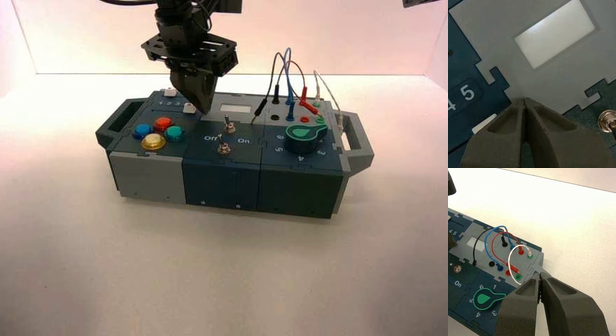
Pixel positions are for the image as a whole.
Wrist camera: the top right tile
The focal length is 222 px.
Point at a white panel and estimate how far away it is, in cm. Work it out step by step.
Pixel: (554, 33)
Edge pixels: (523, 53), (586, 12)
Size in pixels = sqrt((586 - 523)**2 + (53 - 12)**2) = 75 px
Physical size ~ 4.9 cm
Depth = focal length * physical size / size in pixels = 222 * 4.9 / 75 = 14.5 cm
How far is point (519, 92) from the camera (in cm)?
14.8
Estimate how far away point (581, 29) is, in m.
0.145
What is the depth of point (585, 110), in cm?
15.4
